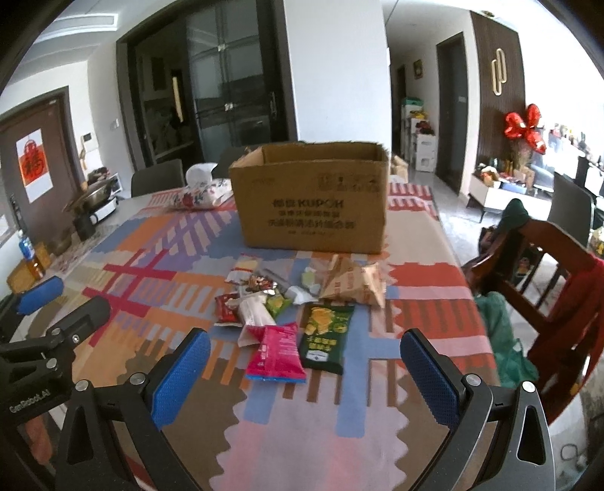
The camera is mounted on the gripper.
(1) Is the dark green packet at pixel (327, 336) less than 35 centimetres from the camera?
(A) No (B) Yes
Solution: B
(2) Distance, the pink packet at pixel (278, 353) to the big cardboard box at pixel (312, 196)?
(A) 45.1 centimetres (B) 20.8 centimetres
Solution: B
(3) Please determine whether the white packet at pixel (253, 314) is closer to the camera than the pink packet at pixel (278, 353).
(A) Yes (B) No
Solution: B
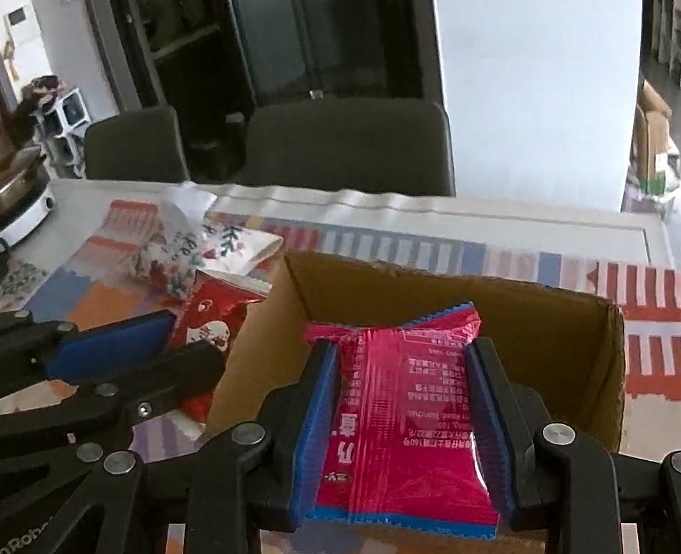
(4) Is the flat magenta snack pouch at pixel (409, 418) less than 9 centimetres from the camera?
(A) No (B) Yes
Solution: A
(5) Distance, point (570, 182) to point (600, 21)?
(A) 106.1 centimetres (B) 210.1 centimetres (C) 415.8 centimetres (D) 53.6 centimetres
Solution: D
(6) Please determine whether point (416, 157) is closer to the camera than point (197, 209).
(A) No (B) Yes
Solution: A
